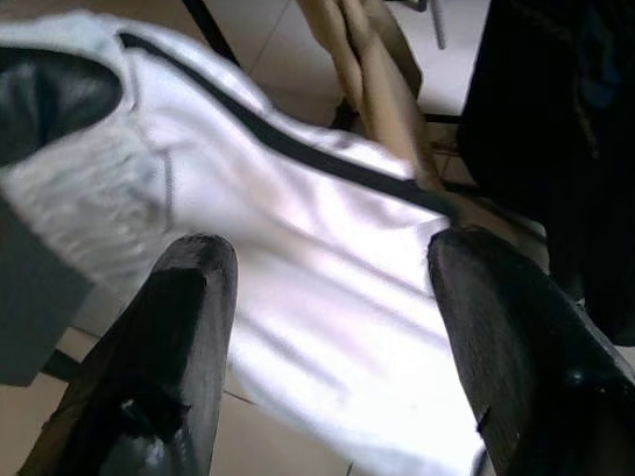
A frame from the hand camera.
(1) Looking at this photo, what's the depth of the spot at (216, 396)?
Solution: It's about 7.7 centimeters away.
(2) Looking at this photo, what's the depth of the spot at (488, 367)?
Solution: It's about 7.4 centimeters away.
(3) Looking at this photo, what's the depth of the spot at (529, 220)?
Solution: It's about 82.5 centimeters away.
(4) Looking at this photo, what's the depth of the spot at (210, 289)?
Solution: It's about 7.5 centimeters away.
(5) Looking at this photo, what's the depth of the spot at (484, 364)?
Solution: It's about 7.7 centimeters away.
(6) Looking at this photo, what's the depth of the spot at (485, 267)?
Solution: It's about 7.8 centimeters away.
